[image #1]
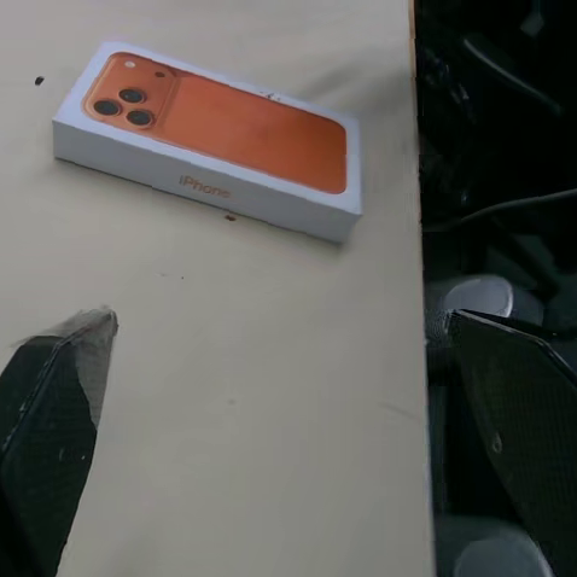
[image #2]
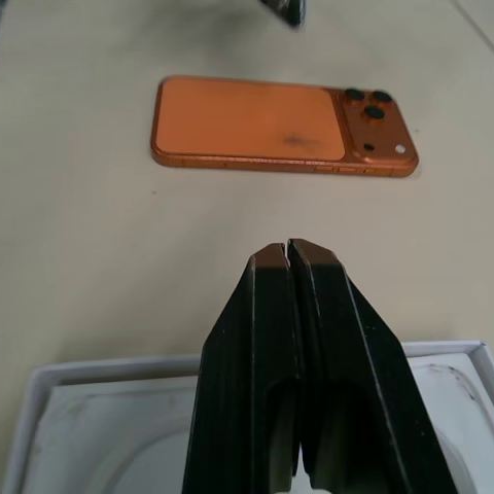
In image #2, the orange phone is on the right.
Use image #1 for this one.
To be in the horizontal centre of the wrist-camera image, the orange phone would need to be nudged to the right.
